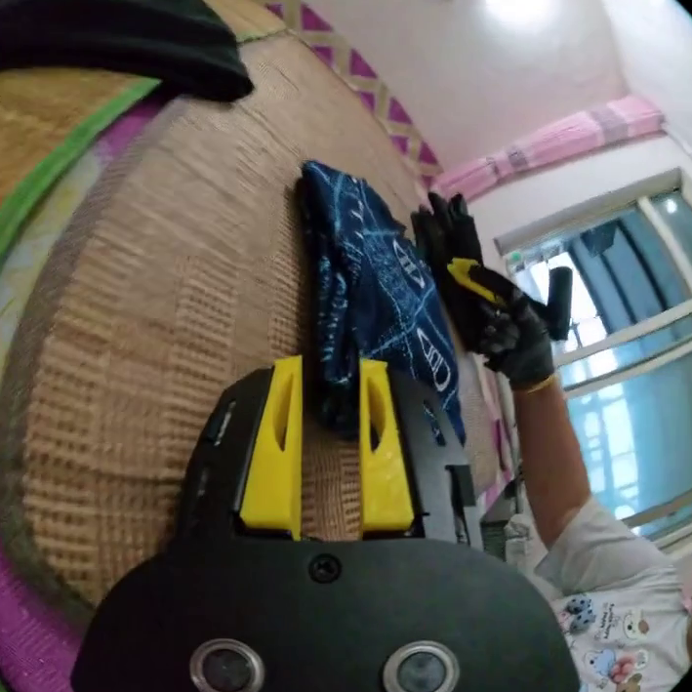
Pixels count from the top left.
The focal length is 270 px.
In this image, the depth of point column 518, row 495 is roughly 43.4 in.
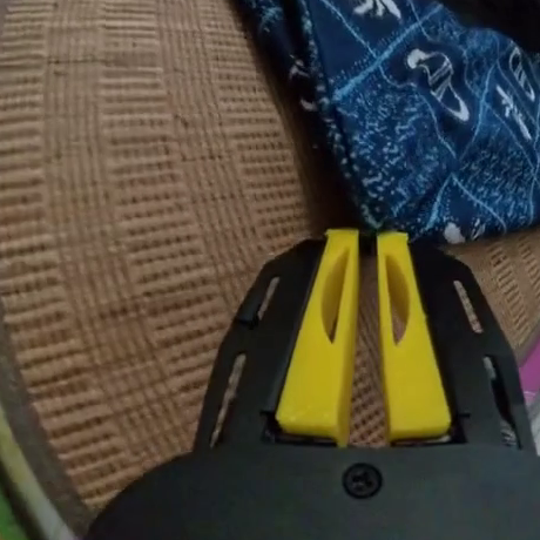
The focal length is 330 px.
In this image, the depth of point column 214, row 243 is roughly 7.2 in.
